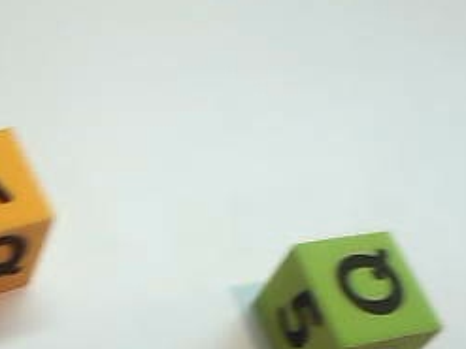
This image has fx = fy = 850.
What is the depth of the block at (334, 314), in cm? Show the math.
Actual size ≈ 7.0 cm
Edges: (271, 343), (416, 279)
Apparent size = √((416 - 271)² + (343 - 279)²) = 158 px
Distance from the camera = focal length × actual size / apparent size = 850 × 7.0 / 158 = 37.7 cm
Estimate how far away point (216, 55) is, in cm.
52.3
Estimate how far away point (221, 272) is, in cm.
41.4
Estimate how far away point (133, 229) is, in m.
0.418
